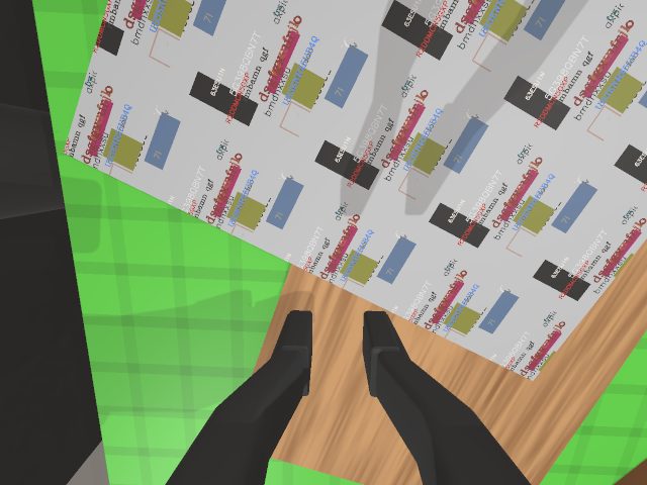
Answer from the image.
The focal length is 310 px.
depth of pixel (118, 79): 151 mm
depth of pixel (101, 80): 151 mm
depth of pixel (279, 484): 217 mm
